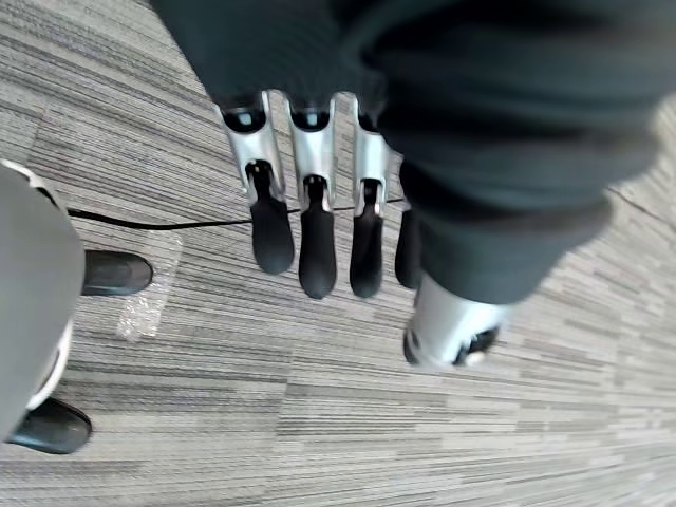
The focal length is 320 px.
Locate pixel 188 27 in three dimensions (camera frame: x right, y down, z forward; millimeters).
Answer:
(-33, -49, 66)

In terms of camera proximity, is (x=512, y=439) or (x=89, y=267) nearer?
(x=89, y=267)

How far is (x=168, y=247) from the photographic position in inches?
21.85

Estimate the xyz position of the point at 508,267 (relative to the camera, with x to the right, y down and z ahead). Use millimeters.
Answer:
(52, 2, 103)

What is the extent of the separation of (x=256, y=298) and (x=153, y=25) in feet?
1.65

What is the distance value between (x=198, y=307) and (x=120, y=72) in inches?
16.02

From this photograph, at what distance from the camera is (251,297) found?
0.63 metres

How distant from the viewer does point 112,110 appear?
510 millimetres

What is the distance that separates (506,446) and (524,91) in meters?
1.25

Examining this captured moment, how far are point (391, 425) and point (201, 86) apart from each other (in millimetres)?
849

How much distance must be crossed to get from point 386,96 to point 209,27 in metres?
0.04

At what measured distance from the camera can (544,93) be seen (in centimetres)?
5.8

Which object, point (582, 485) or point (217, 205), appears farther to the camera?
point (582, 485)

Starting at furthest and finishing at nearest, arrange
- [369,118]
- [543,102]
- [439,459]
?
1. [439,459]
2. [369,118]
3. [543,102]

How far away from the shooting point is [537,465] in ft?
3.69

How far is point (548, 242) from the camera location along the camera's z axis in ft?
0.32

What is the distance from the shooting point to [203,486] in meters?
0.58

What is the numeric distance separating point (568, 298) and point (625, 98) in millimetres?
1472

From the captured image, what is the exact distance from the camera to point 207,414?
58.6cm

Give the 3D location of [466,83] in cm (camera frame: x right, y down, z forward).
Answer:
(2.7, -4.1, 7.3)

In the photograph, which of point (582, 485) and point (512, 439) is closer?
point (512, 439)

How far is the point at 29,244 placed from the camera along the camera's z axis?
0.608 feet

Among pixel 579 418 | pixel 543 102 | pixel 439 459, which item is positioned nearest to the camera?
pixel 543 102
